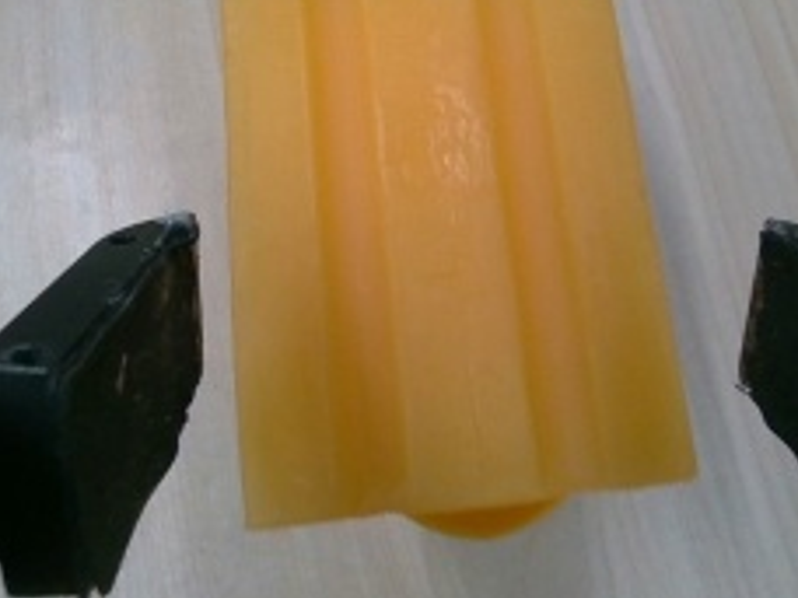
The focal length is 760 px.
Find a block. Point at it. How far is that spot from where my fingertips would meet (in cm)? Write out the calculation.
Where the fingertips would meet: at (458, 246), depth ≈ 11.2 cm
Block: at (456, 379), depth ≈ 11.9 cm
Ahead = object depth - fingertip depth = 11.9 - 11.2 = 0.7 cm
Right of the fingertips ≈ 0.0 cm
Down from the fingertips ≈ 2.1 cm
Distance = √(ahead² + right² + down²) = √(0.7² + 0.0² + 2.1²) = 2.2 cm
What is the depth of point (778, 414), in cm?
9.2
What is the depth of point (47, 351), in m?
0.066
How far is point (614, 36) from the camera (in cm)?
13.6
